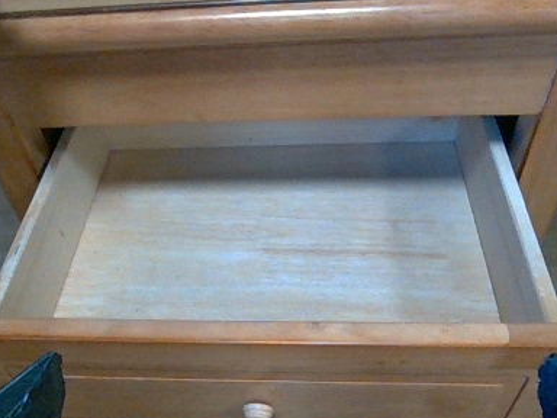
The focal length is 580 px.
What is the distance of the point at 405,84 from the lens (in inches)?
15.53

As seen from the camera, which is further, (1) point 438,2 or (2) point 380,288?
(2) point 380,288

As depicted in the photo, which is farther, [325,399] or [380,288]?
[380,288]

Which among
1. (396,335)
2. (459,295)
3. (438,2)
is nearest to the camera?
(396,335)

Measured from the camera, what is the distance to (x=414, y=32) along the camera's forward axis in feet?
1.168

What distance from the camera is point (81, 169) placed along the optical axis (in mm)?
483

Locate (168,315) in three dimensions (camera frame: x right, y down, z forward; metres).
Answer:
(-0.081, 0.079, 0.422)

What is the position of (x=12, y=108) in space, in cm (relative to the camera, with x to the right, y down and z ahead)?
(-19.7, -7.5, 41.9)

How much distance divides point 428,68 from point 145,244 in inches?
9.93

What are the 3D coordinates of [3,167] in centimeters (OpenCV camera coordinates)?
(-22.5, -3.4, 46.0)

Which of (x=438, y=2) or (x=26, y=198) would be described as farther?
(x=26, y=198)

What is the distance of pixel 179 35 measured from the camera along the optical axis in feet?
1.174

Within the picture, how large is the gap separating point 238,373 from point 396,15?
0.225 metres

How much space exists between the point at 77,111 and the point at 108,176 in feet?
0.384

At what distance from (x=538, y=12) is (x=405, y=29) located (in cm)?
7.5

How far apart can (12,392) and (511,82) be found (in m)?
0.380

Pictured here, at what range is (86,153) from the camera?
0.495 meters

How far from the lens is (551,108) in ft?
1.330

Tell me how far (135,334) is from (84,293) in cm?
16.5

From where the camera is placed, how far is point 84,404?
340 mm

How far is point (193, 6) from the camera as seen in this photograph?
14.07 inches

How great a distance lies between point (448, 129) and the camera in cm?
52.9

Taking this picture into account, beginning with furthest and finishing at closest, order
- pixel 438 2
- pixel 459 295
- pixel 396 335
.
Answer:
pixel 459 295 > pixel 438 2 > pixel 396 335
